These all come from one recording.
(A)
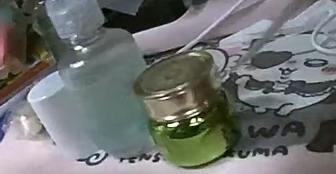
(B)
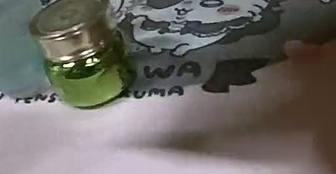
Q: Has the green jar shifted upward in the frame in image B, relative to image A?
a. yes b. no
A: a.
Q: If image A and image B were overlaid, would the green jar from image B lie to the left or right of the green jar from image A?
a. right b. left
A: b.
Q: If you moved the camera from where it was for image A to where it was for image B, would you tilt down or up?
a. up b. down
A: b.
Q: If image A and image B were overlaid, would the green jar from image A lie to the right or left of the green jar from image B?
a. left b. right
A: b.
